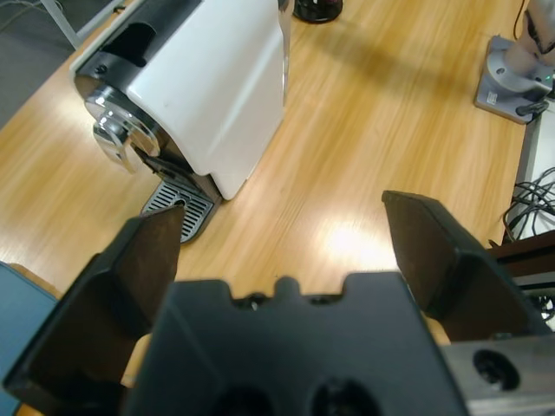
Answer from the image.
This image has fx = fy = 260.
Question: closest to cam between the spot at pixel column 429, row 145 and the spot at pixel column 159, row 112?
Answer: the spot at pixel column 159, row 112

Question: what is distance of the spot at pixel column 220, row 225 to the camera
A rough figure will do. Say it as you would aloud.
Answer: three hundred seventy-four millimetres

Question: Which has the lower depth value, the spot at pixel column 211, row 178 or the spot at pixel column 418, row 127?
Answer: the spot at pixel column 211, row 178

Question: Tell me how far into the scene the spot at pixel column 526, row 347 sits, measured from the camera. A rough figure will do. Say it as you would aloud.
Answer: forty-eight millimetres

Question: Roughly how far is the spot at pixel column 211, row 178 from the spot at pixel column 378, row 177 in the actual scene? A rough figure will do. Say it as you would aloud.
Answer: two hundred fifty-three millimetres

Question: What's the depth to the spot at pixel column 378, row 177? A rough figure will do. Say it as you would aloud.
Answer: four hundred one millimetres

